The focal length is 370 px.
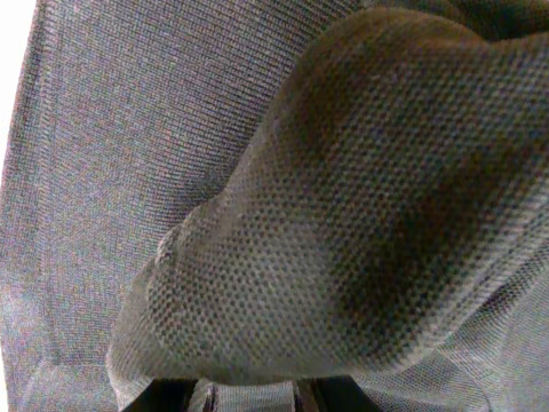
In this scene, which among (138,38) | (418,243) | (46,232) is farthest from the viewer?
(46,232)

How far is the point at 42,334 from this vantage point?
0.391 feet

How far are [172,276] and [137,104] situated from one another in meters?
0.048

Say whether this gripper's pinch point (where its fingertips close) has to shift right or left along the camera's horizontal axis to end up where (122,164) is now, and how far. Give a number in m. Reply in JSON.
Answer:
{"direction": "left", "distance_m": 0.034}

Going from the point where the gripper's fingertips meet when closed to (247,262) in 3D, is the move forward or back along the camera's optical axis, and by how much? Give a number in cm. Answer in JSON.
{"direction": "back", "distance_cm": 4.0}

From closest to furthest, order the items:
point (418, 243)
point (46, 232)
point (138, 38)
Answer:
point (418, 243) < point (138, 38) < point (46, 232)

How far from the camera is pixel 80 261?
10.6cm

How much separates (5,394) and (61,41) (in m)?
0.144

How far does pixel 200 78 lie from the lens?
3.32 inches

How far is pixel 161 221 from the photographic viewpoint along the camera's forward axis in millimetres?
99

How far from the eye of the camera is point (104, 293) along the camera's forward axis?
0.361 ft

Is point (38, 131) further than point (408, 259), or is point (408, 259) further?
point (38, 131)

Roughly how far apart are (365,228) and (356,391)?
0.095 feet

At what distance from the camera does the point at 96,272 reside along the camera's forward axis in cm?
10.7

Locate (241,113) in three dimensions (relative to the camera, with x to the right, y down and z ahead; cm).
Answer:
(-0.8, -2.2, 8.8)

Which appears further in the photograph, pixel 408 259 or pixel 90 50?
pixel 90 50

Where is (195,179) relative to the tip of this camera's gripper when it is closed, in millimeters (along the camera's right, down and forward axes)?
(-15, -41, -1)

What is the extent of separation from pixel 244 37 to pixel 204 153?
0.093 feet

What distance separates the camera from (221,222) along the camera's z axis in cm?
6.0

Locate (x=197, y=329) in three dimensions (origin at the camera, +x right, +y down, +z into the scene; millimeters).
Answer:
(-12, 19, 56)

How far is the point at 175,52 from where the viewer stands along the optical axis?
8.2cm

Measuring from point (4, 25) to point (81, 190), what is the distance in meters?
0.042

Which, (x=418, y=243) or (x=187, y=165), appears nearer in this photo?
(x=418, y=243)

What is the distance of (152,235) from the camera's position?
0.101 metres

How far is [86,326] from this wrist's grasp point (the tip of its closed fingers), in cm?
5.9

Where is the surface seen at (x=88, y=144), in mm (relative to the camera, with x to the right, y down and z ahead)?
(-47, -16, 92)
